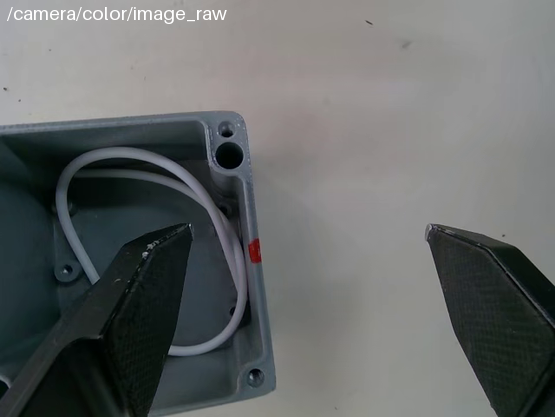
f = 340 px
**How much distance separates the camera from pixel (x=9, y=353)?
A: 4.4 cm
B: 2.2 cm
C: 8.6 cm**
C

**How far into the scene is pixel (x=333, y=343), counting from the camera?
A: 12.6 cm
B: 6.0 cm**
A

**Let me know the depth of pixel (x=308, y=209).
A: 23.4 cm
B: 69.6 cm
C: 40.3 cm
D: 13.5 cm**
D

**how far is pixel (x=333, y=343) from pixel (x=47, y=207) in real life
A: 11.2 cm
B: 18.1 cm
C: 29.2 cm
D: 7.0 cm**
A

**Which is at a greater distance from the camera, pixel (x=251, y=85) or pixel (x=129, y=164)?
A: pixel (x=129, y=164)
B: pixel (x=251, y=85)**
B

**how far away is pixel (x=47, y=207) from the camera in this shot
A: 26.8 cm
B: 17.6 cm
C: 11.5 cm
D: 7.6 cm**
C

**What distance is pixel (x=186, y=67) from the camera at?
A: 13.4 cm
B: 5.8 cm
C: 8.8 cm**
A

